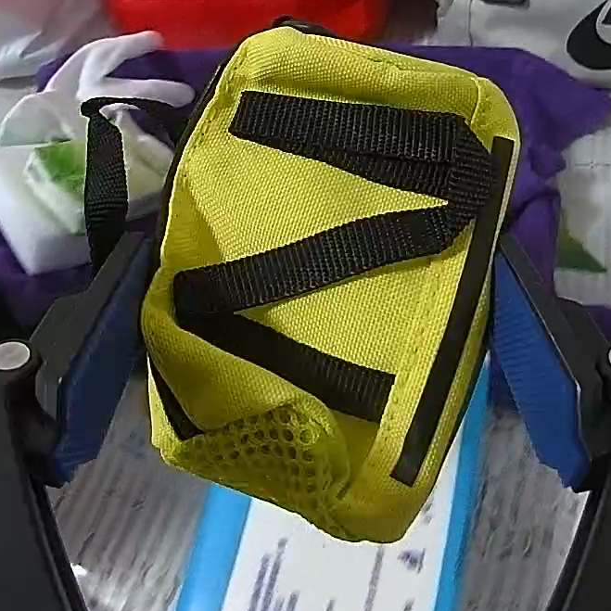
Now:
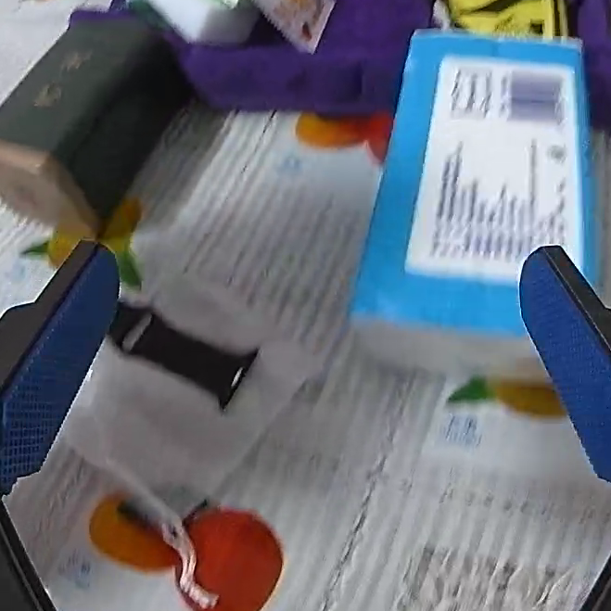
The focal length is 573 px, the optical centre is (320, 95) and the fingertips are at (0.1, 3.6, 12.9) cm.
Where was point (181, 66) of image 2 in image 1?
[11, 309]
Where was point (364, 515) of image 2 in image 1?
out of view
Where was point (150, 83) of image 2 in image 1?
out of view
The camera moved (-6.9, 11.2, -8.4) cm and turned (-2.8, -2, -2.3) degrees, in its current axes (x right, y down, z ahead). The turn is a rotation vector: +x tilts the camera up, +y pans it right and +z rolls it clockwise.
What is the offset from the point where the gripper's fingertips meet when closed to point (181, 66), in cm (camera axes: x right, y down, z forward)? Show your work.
Match in image 1: (11, 309)
Lens distortion: too large to triangulate
Depth ~ 34.4 cm
Right of the camera ~ -8.5 cm
Down from the camera ~ -1.8 cm
From the fingertips = (right, down, depth) - fingertips = (-8.5, -1.8, 34.4) - (0.1, 3.6, 12.9) = (-8.6, -5.4, 21.5) cm
Between the fingers? no
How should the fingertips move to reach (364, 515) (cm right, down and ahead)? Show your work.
Match in image 1: out of view, so can't triangulate
Depth ~ 17.6 cm
Right of the camera ~ 1.7 cm
Down from the camera ~ 16.1 cm
From the fingertips = (right, down, depth) - fingertips = (1.7, 16.1, 17.6) - (0.1, 3.6, 12.9) = (1.6, 12.5, 4.7) cm
Between the fingers? no
